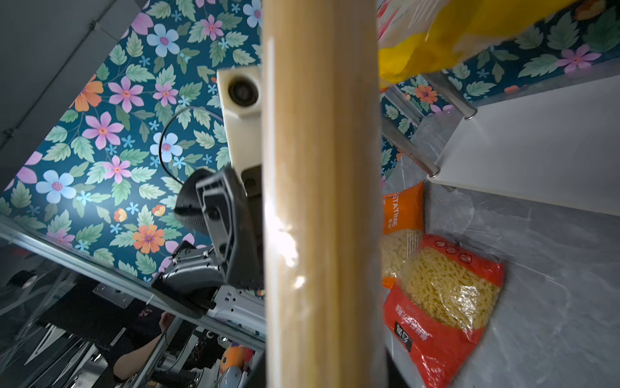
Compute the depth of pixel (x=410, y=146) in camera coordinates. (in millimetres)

487mm.

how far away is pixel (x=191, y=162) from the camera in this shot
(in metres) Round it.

0.71m.

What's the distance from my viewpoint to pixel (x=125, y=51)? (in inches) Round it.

25in.

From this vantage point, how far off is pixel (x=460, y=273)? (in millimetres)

369mm.

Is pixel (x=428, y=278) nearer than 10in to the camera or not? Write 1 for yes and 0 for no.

0

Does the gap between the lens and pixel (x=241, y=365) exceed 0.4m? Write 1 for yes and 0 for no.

1

